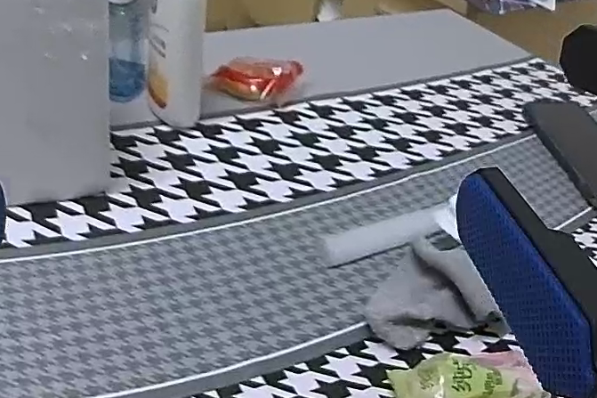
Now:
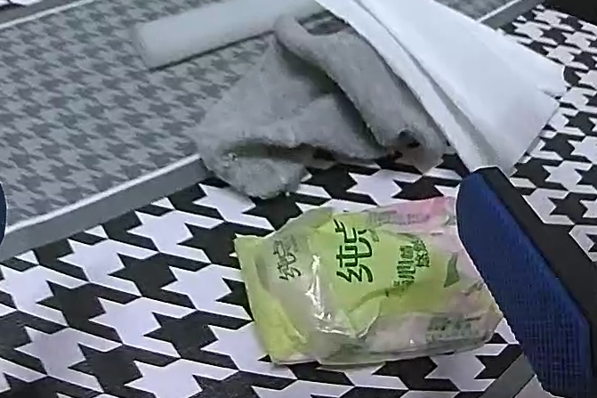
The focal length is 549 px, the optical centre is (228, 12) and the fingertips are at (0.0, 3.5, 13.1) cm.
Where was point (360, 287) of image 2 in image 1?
[463, 394]
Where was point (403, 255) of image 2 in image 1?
[488, 378]
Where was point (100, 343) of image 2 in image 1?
out of view
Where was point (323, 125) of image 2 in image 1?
[442, 307]
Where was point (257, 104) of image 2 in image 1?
[401, 293]
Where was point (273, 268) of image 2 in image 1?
[416, 383]
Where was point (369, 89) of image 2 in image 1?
[472, 286]
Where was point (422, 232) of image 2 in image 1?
[499, 368]
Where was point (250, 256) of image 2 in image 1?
[401, 379]
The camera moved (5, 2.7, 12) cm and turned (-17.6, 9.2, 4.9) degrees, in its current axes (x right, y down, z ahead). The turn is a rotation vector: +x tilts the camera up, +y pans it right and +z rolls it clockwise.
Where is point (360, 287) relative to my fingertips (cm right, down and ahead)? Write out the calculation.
In image 1: (463, 394)
Lens distortion: too large to triangulate
Depth by eye ~ 12.6 cm
Right of the camera ~ 3.4 cm
Down from the camera ~ 7.1 cm
Offset = (right, down, depth) - fingertips = (3.4, 7.1, 12.6) - (0.0, 3.5, 13.1) = (3.4, 3.6, -0.5) cm
Between the fingers? no
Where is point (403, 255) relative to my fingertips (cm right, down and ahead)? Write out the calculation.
In image 1: (488, 378)
Lens distortion: too large to triangulate
Depth by eye ~ 13.0 cm
Right of the camera ~ 4.6 cm
Down from the camera ~ 6.4 cm
Offset = (right, down, depth) - fingertips = (4.6, 6.4, 13.0) - (0.0, 3.5, 13.1) = (4.6, 2.9, -0.1) cm
Between the fingers? no
